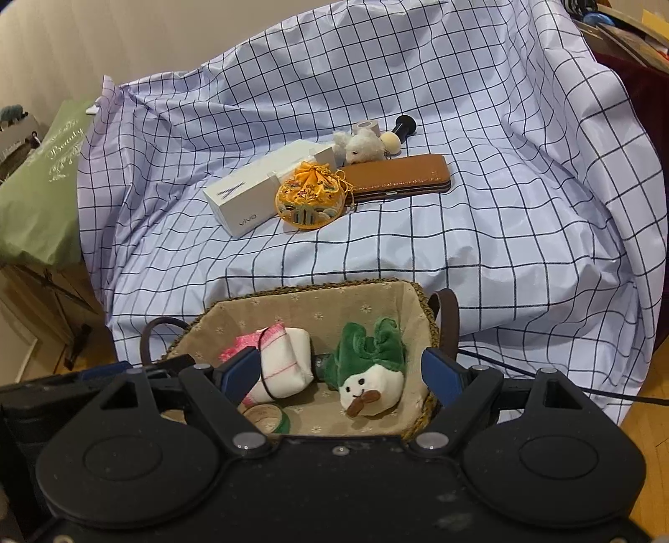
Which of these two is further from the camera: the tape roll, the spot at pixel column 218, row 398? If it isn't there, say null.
the tape roll

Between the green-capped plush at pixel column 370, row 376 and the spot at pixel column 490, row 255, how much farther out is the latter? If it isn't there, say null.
around 3.8 centimeters

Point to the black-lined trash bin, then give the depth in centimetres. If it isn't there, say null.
null

